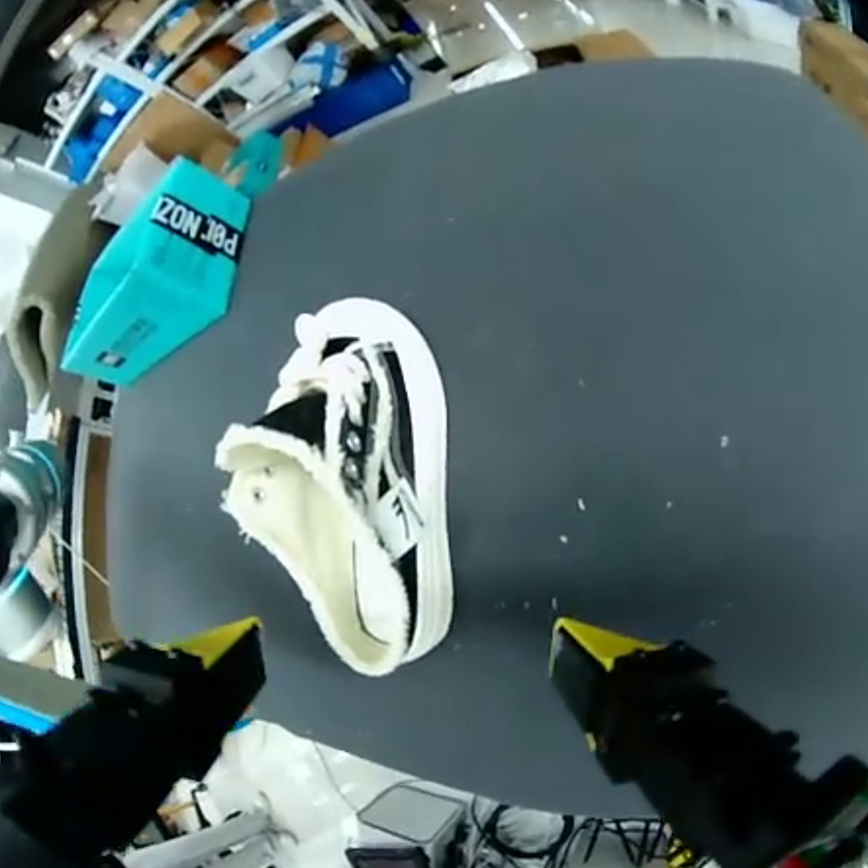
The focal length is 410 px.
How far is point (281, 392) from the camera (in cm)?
25.1
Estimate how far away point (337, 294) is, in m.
0.361
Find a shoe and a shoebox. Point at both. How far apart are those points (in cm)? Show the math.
Shoe: at (339, 473), depth ≈ 19.4 cm
Shoebox: at (161, 281), depth ≈ 38.2 cm
Difference in the image plane ≈ 33.4 cm
Depth difference = 38.2 - 19.4 = 18.8 cm
Distance = √(difference in the image plane² + depth difference²) = √(33.4² + 18.8²) = 38.3 cm
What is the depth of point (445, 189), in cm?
31.5
